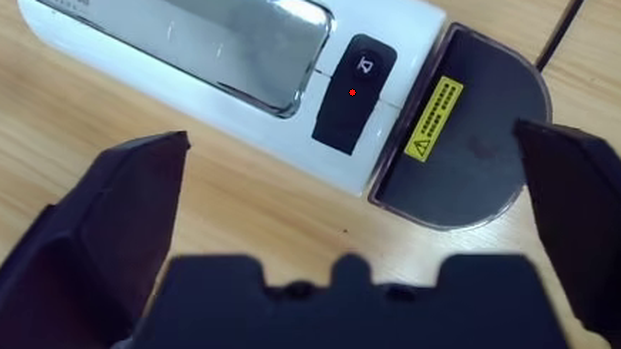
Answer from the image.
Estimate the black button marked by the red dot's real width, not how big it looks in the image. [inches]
0.8 inches
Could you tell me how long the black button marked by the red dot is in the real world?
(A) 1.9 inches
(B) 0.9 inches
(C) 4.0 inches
A
